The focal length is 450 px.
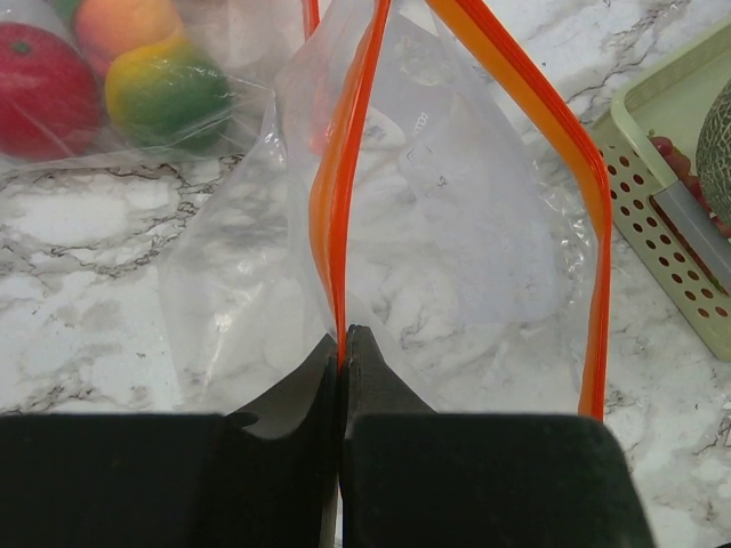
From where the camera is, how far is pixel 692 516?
305 millimetres

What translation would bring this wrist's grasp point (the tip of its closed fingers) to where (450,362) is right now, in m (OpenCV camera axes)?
(0.064, 0.039, 0.165)

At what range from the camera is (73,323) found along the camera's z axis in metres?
0.305

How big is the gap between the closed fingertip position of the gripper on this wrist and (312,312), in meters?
0.169

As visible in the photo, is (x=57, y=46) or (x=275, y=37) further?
(x=275, y=37)

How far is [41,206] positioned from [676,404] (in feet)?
1.564

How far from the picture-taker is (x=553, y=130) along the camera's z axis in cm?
15.1

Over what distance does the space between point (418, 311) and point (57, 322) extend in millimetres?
250

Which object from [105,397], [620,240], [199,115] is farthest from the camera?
[620,240]

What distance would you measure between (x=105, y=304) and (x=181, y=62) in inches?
6.64

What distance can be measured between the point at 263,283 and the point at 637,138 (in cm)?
25.5

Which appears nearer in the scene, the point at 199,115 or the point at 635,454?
the point at 199,115

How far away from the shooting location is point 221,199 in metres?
0.325

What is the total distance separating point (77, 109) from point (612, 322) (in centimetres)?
38.4

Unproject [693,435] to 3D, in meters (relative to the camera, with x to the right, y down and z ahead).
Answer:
(0.230, 0.110, 0.314)

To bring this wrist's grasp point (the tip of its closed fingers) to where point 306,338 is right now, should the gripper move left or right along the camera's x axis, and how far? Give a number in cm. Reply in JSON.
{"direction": "left", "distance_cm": 3.7}

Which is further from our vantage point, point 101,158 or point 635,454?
point 635,454

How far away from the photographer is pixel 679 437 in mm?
313

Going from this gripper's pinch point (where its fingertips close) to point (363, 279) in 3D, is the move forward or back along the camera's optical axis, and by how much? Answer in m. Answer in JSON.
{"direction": "forward", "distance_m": 0.171}

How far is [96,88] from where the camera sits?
0.267 m

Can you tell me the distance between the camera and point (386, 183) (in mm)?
333

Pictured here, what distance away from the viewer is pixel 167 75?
259mm

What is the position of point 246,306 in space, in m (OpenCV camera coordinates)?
(-0.086, 0.018, 0.313)

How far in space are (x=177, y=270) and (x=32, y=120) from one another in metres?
0.121

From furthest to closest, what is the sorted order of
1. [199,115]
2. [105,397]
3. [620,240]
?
[620,240], [105,397], [199,115]

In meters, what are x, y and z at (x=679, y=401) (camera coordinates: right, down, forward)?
(0.222, 0.087, 0.317)

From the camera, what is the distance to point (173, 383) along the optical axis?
302mm
